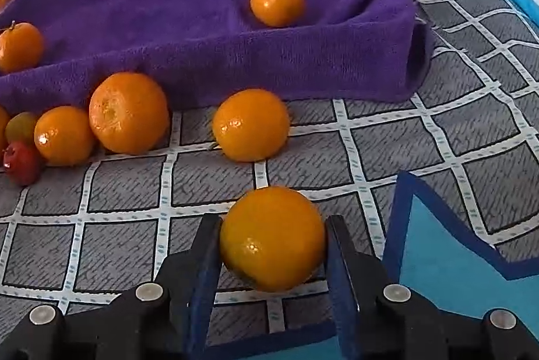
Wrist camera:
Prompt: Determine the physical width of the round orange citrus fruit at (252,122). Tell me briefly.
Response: The true width of the round orange citrus fruit at (252,122) is 33 millimetres.

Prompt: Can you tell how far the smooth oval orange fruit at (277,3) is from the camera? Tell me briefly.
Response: In camera coordinates, the smooth oval orange fruit at (277,3) has a depth of 210 millimetres.

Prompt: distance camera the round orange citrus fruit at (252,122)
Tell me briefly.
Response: The round orange citrus fruit at (252,122) is at a depth of 148 millimetres.

